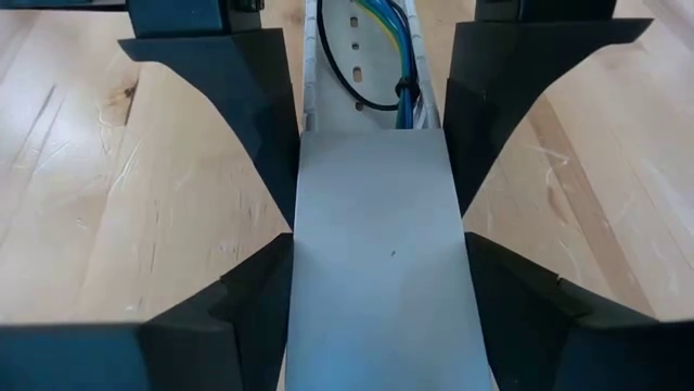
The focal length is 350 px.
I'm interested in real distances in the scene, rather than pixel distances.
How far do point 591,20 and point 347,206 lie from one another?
72mm

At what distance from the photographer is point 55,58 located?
0.767 feet

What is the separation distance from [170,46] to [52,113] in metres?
0.18

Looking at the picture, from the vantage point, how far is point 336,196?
0.10 meters

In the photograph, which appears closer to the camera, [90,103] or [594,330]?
[594,330]

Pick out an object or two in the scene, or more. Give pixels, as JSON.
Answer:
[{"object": "cables", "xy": [406, 52]}]

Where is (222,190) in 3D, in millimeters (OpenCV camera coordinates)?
(-60, -3, 172)

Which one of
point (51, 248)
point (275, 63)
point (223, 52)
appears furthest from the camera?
point (51, 248)

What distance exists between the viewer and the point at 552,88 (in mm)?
196

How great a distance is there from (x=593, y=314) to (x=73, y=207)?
209 millimetres

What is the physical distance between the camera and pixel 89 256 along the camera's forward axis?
0.16 metres

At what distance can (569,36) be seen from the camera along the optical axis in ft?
0.26

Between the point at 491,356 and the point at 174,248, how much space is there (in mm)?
134

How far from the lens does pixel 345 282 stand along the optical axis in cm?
9.1

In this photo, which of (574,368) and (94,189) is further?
(94,189)

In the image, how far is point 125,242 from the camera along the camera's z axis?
0.527 feet

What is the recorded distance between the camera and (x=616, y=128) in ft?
0.59

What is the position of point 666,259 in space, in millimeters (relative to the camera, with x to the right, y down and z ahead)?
(131, 26, 143)
